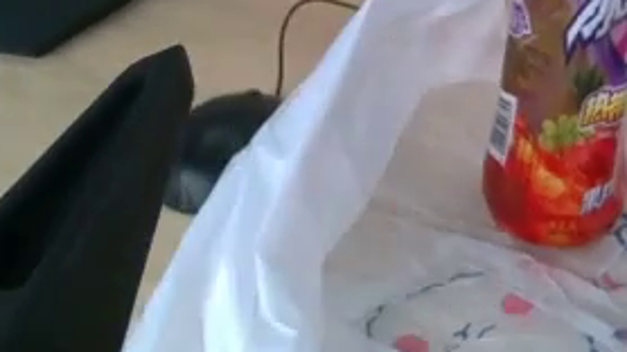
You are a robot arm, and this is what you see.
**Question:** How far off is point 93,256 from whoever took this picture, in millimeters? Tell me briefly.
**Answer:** The z-distance from the camera to point 93,256 is 91 millimeters.

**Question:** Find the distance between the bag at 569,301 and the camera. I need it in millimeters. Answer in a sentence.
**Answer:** The camera sees the bag at 569,301 at a depth of 301 millimeters.

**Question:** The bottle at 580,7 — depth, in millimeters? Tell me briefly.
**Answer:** The scene depth at the bottle at 580,7 is 257 millimeters.

